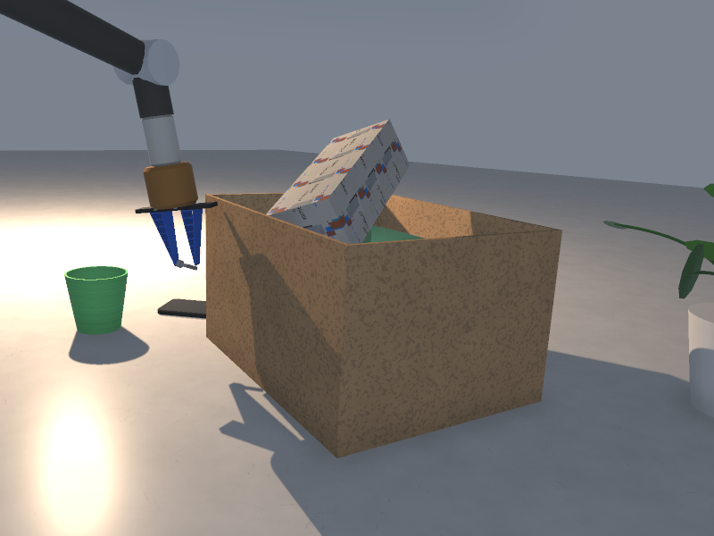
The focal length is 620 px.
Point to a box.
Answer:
[346, 184]

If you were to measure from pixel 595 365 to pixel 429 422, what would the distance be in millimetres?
357

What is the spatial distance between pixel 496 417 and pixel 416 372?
143 mm

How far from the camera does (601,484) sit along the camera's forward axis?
0.607 meters

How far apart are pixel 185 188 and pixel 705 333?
0.689 meters

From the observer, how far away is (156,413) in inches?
27.83

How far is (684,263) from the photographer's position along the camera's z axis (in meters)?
1.706

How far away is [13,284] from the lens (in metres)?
1.190

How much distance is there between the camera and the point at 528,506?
566mm

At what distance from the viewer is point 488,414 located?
0.740m

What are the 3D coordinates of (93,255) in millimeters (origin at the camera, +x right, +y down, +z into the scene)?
(-618, -28, 1456)

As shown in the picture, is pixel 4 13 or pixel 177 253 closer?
pixel 4 13

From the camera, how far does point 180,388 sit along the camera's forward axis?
77.5cm

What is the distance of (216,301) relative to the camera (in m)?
0.905

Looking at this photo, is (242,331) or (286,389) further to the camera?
(242,331)

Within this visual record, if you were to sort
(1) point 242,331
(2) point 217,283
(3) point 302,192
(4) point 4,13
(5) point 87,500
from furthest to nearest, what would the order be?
(2) point 217,283 → (1) point 242,331 → (3) point 302,192 → (4) point 4,13 → (5) point 87,500

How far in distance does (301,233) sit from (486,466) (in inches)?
12.04

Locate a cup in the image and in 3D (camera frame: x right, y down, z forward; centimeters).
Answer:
[97,297], at (-38.6, 4.5, 92.5)

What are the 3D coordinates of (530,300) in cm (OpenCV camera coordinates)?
(20.6, 3.9, 73.6)
